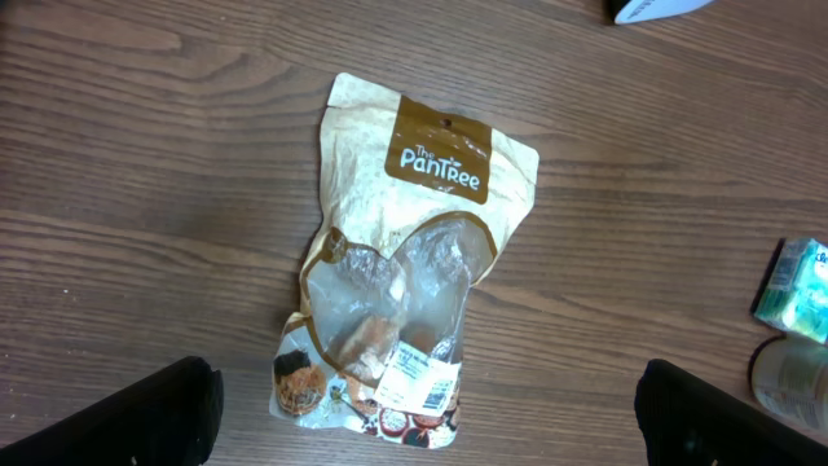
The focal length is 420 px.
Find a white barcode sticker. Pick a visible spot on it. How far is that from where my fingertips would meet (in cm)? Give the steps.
Where the fingertips would meet: pixel (411, 383), depth ≈ 9.5 cm
White barcode sticker: pixel (418, 381), depth ≈ 26.6 cm
Forward = object depth - fingertip depth = 26.6 - 9.5 = 17.1 cm
Right of the fingertips ≈ 0.3 cm
Down from the fingertips ≈ 5.9 cm
Straight-line distance = √(forward² + right² + down²) = √(17.1² + 0.3² + 5.9²) = 18.1 cm
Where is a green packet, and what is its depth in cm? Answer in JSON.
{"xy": [792, 310], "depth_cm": 34.1}
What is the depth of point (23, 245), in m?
0.24
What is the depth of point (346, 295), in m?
0.27
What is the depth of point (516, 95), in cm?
30.9
